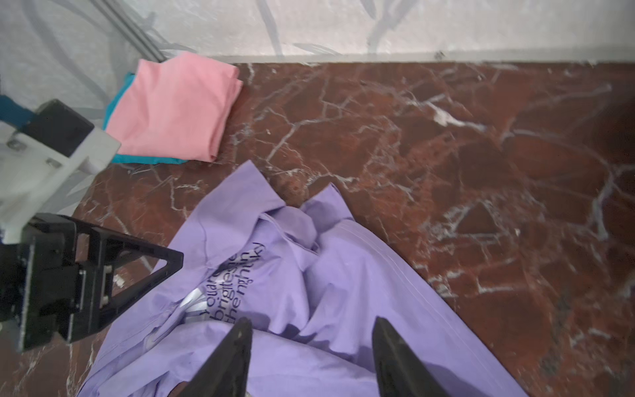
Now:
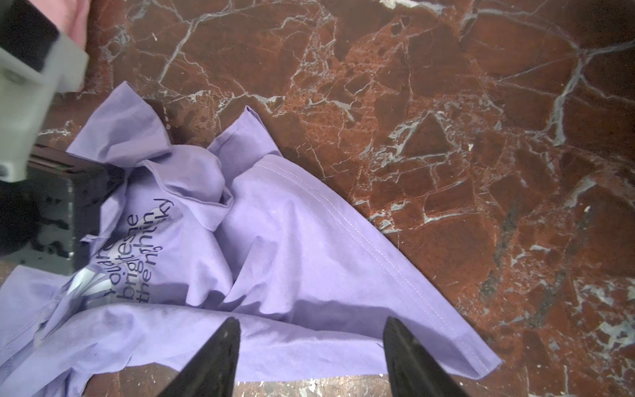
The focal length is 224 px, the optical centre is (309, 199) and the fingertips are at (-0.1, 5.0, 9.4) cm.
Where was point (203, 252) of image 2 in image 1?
[293, 287]
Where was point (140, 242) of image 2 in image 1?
[240, 273]
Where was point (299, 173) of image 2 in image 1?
[370, 236]
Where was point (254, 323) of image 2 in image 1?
[325, 357]
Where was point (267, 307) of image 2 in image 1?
[336, 345]
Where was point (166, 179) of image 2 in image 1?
[284, 228]
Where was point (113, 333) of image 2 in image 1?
[210, 345]
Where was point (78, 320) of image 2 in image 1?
[186, 329]
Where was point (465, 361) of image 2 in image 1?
out of view
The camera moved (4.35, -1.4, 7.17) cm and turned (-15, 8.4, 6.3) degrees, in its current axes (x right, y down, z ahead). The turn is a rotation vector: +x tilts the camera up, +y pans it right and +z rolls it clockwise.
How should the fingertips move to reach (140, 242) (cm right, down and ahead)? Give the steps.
Match in image 1: (240, 273)
Lens distortion: small
Corrected for the turn = (240, 273) rotated by (15, -8.4, -6.3) degrees = (213, 223)
Parallax in x = 213 - 140 = 73 px
Pixels from centre = 213 - 309 = -96 px
Depth = (focal length × move right - pixels from centre × move ahead) / parallax = (224 × 4.35 - (-96) × 7.17) / 73 = (974.4 - (-688.32)) / 73 = 1662.72 / 73 = 22.8 cm
Right of the camera ≈ -17.3 cm
Down from the camera ≈ 4.0 cm
From the fingertips = (right, down, depth) - fingertips = (-17.3, 4.0, 22.8) - (-0.1, 5.0, 9.4) = (-17.2, -1.0, 13.4) cm
Between the fingers? no
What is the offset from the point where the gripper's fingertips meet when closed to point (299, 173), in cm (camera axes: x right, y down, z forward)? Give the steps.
Match in image 1: (370, 236)
Lens distortion: small
Corrected for the turn = (370, 236) rotated by (15, -8.4, -6.3) degrees = (336, 172)
Parallax in x = 336 - 299 = 37 px
Pixels from centre = 336 - 309 = 27 px
Depth = (focal length × move right - pixels from centre × move ahead) / parallax = (224 × 4.35 - 27 × 7.17) / 37 = (974.4 - 193.59) / 37 = 780.81 / 37 = 21.1 cm
Right of the camera ≈ -0.9 cm
Down from the camera ≈ -2.3 cm
From the fingertips = (right, down, depth) - fingertips = (-0.9, -2.3, 21.1) - (-0.1, 5.0, 9.4) = (-0.8, -7.3, 11.7) cm
Between the fingers? no
